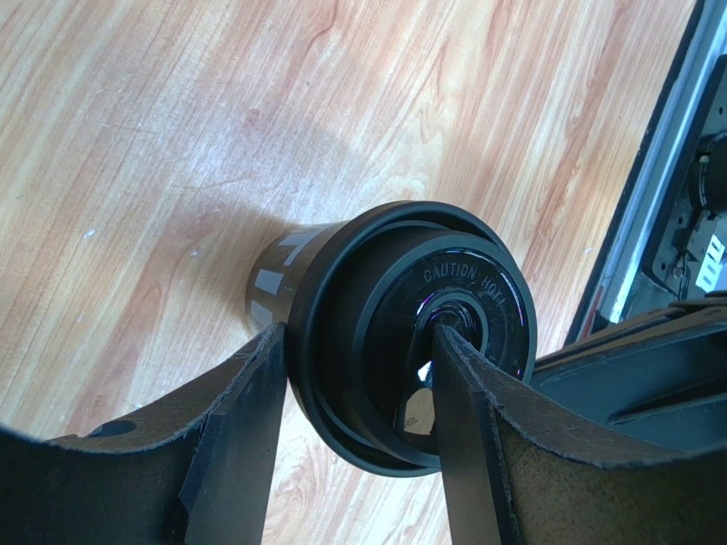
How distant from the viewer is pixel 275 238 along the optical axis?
227mm

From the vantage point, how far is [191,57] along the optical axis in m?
0.199

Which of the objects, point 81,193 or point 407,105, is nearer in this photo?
point 81,193

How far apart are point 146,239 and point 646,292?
14.54 inches

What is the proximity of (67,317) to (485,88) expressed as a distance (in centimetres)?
24.2

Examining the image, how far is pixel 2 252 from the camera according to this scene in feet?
0.572

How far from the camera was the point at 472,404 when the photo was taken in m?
0.089

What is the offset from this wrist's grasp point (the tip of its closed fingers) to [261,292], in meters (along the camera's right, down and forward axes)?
(-0.040, -0.012, 0.050)

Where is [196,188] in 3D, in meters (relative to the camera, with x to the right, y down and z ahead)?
(-0.070, -0.035, 0.207)

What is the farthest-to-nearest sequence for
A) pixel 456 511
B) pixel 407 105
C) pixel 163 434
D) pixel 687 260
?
pixel 687 260, pixel 407 105, pixel 456 511, pixel 163 434

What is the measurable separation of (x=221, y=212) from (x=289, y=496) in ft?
0.480

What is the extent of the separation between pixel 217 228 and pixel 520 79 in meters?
0.202

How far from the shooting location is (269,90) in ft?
0.715

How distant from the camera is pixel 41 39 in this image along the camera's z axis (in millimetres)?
173

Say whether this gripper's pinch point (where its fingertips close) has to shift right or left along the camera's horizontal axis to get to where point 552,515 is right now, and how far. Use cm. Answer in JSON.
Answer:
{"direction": "right", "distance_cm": 2.3}

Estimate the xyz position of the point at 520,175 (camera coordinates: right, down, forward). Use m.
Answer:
(0.097, -0.060, 0.306)

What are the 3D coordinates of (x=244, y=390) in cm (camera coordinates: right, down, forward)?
(-2.2, 2.2, 9.2)

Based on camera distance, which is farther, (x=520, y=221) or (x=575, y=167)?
(x=575, y=167)

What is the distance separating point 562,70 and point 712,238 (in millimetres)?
229

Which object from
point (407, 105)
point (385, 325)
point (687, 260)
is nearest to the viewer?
point (385, 325)

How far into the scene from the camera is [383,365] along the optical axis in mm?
137

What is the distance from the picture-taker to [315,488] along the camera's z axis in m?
0.255

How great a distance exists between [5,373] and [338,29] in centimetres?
20.1

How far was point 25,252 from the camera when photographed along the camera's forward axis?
0.583 ft

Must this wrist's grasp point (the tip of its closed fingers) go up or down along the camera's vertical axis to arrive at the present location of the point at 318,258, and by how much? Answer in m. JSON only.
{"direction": "up", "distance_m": 0.024}

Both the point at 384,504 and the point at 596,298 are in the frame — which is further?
the point at 596,298

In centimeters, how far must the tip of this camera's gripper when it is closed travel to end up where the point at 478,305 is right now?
3.8
